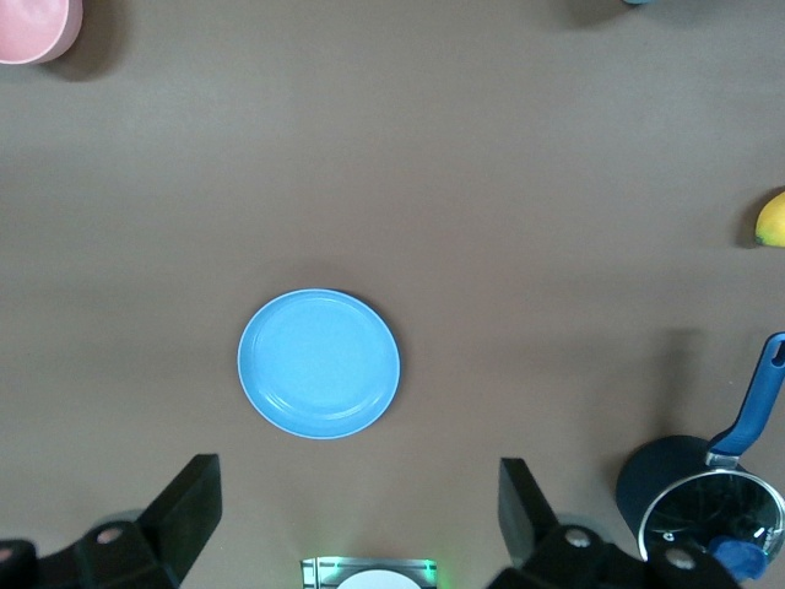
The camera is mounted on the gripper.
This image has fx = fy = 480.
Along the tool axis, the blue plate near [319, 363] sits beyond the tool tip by 430 mm.
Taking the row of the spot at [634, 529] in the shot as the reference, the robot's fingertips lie above it.
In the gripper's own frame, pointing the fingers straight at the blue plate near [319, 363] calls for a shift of 81 mm left and 75 mm down.
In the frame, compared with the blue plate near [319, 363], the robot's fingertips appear lower.
